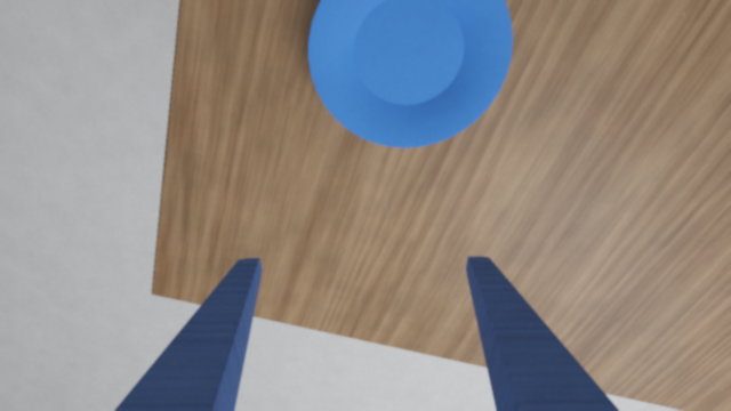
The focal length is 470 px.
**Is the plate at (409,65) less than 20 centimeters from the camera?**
No.

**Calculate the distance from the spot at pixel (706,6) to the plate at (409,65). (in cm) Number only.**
20.4

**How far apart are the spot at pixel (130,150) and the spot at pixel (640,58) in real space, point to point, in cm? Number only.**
109.8

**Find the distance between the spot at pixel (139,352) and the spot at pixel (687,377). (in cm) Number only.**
153.5

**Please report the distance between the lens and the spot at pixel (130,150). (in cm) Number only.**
113.2

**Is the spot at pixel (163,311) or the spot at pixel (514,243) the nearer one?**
spot at pixel (514,243)

